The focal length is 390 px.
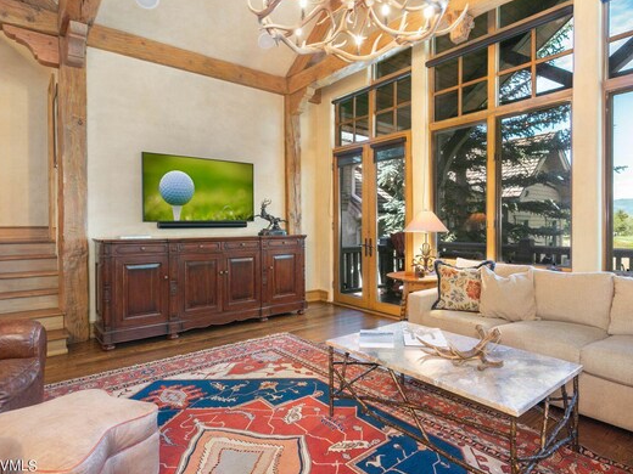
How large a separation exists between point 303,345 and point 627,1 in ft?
13.3

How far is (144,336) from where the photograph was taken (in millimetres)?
4175

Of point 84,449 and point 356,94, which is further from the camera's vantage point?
point 356,94

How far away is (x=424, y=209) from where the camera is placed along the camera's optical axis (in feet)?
14.7

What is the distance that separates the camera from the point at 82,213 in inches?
167

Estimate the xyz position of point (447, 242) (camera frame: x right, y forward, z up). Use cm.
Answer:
(152, 443, -6)

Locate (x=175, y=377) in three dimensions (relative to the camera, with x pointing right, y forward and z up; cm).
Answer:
(-109, 317, -110)

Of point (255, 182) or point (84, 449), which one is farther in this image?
point (255, 182)

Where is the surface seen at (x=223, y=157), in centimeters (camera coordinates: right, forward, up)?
(-123, 528, 107)

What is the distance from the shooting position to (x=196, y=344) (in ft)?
13.4

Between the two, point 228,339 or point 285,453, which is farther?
point 228,339

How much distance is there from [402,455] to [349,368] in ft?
4.10

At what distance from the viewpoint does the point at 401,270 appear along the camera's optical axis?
16.8 ft

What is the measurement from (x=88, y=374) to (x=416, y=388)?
260cm

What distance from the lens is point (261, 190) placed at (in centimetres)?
561

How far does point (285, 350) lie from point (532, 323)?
2152 mm

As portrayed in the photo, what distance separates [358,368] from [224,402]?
1122 mm

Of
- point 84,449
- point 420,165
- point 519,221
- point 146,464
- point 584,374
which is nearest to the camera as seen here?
point 84,449

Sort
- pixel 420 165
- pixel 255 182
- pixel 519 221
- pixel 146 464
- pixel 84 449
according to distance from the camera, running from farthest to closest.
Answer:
pixel 255 182, pixel 420 165, pixel 519 221, pixel 146 464, pixel 84 449

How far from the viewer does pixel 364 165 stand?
5.43m

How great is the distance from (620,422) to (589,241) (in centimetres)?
154

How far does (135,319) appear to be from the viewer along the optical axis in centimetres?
413

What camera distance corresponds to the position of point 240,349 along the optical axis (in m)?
3.83
